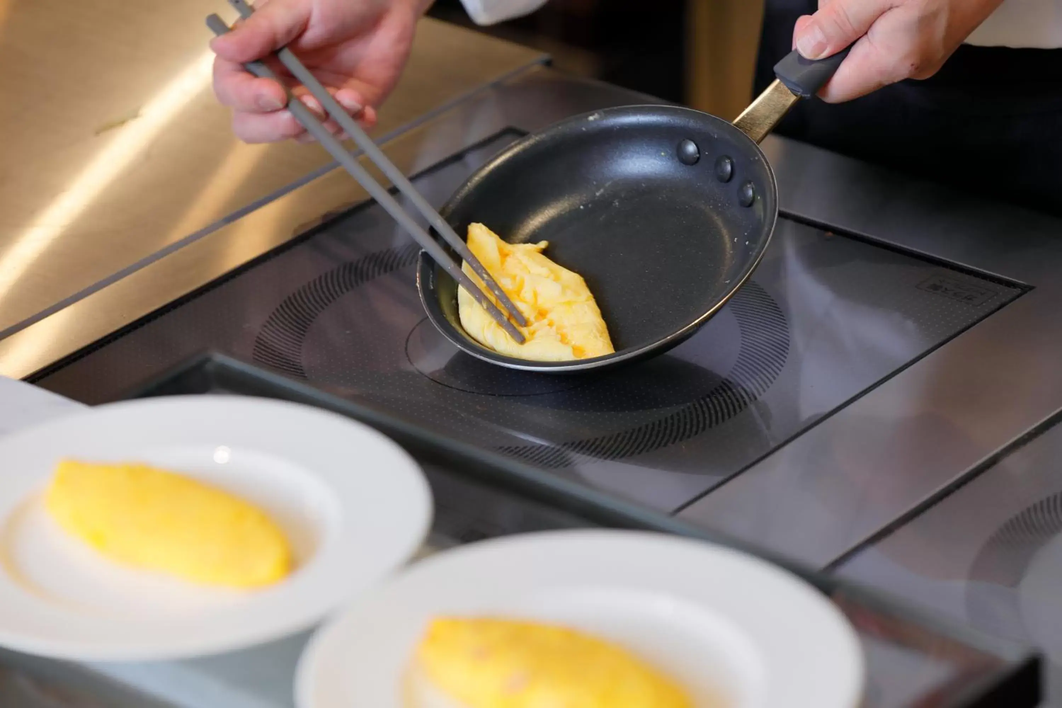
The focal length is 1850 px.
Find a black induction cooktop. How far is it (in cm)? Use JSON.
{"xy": [563, 421], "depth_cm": 106.5}
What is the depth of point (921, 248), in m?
1.197
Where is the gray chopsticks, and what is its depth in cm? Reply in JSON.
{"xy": [391, 175], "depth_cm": 112.8}
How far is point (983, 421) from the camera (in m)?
1.037
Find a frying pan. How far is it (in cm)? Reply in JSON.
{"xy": [634, 213], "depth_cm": 118.1}
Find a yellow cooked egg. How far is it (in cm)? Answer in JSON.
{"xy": [168, 523], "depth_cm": 82.5}
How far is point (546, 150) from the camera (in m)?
1.203
